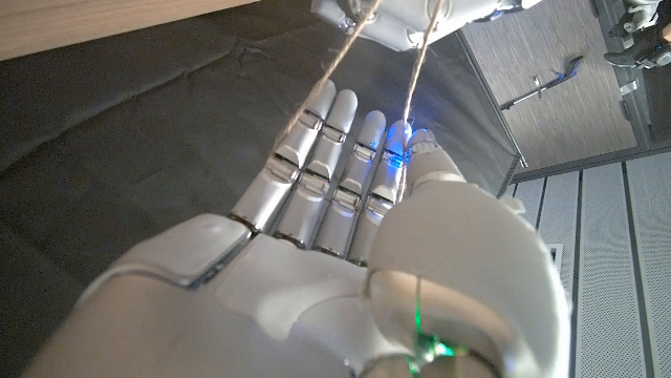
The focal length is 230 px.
Of the pair the spot at pixel (294,80) and the spot at pixel (540,93), the one farther out is the spot at pixel (540,93).
The real-world distance between the spot at pixel (540,93) and the spot at pixel (126,35) is approximately 225 cm.
The camera depth at the spot at pixel (569,172) is 175 cm.
The camera depth at the spot at pixel (126,35) is 35 cm.
The direct distance between the spot at pixel (178,44) and the spot at pixel (569,172) works out to 242 cm.
